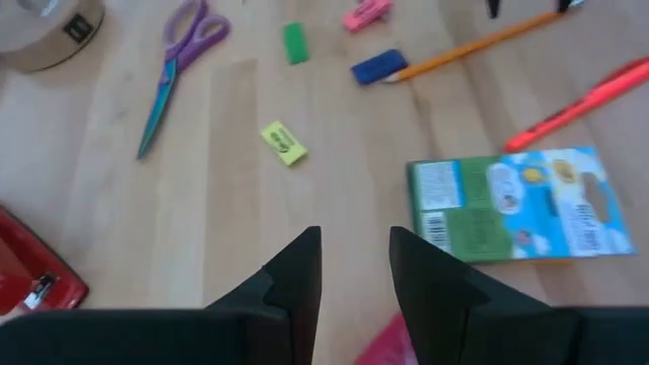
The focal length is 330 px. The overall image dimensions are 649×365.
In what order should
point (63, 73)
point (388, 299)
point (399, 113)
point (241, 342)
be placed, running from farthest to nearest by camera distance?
point (63, 73), point (399, 113), point (388, 299), point (241, 342)

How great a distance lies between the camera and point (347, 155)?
0.887 ft

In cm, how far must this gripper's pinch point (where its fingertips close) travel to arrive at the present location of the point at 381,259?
13.1

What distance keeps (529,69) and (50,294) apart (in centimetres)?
42.7

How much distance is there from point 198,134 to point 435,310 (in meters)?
0.288

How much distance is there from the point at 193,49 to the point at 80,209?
19.3 cm

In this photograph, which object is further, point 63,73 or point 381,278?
point 63,73

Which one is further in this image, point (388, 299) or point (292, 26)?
point (292, 26)

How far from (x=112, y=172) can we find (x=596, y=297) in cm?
39.4

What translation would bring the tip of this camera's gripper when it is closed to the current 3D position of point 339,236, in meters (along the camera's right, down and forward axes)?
(-0.001, 0.019, 0.135)

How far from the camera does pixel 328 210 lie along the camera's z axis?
0.836 ft

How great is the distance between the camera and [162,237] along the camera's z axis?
272mm

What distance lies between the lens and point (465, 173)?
8.54 inches

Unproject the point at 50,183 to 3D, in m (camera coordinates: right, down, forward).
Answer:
(-0.272, -0.003, 0.319)

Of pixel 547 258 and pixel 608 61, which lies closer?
pixel 547 258

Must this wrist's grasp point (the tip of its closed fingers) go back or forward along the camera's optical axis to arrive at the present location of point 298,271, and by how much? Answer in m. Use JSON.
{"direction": "back", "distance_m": 0.036}

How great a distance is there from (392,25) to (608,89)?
0.606 ft

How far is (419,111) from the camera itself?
0.275 metres

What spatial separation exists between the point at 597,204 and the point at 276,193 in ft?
0.710

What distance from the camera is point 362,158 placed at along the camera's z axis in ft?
0.876

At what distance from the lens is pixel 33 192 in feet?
1.043

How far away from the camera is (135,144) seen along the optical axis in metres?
0.318

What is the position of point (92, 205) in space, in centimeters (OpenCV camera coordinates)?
(-21.5, 1.8, 29.8)

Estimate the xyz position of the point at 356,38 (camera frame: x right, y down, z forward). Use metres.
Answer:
(0.029, -0.145, 0.320)

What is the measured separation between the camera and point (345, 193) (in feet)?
0.845

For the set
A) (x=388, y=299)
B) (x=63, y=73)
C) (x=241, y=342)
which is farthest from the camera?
(x=63, y=73)

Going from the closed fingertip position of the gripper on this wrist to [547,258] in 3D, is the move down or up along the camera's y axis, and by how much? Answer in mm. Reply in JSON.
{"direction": "down", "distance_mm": 23}
